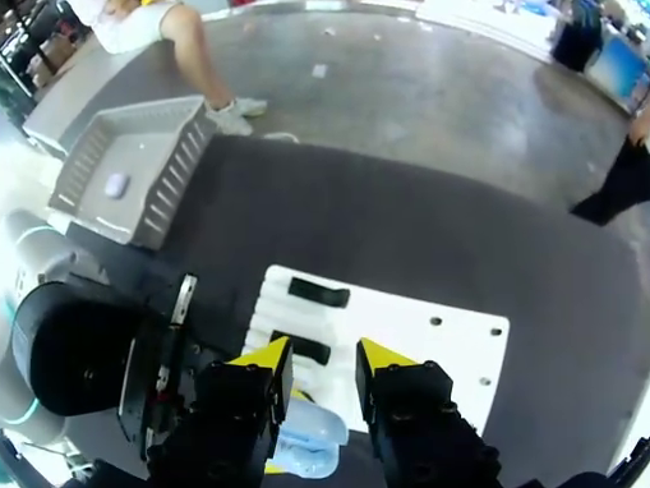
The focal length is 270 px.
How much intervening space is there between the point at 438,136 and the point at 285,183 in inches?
47.04

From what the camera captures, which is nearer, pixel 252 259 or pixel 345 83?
pixel 252 259

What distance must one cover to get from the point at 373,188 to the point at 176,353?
0.948 ft

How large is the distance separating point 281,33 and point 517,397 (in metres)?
2.60

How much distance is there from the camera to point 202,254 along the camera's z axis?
12.86 inches

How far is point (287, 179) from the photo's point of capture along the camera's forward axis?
35.3 centimetres

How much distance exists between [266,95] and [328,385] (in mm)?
1651

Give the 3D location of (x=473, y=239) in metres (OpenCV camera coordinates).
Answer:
(0.184, -0.006, 0.302)

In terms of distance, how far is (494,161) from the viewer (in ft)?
3.79

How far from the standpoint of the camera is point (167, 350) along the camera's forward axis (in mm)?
121

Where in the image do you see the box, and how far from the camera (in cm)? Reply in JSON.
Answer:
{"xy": [179, 164], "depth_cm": 33.6}

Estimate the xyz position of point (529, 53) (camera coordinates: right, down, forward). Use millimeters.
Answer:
(1893, -1808, 1489)

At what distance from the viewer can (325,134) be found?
1.30 meters

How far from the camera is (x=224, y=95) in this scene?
34.51 inches

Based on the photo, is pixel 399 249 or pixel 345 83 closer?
pixel 399 249

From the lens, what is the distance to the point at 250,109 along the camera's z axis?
1.36 meters

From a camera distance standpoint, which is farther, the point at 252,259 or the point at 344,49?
the point at 344,49

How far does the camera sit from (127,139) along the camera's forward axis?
1.417 feet
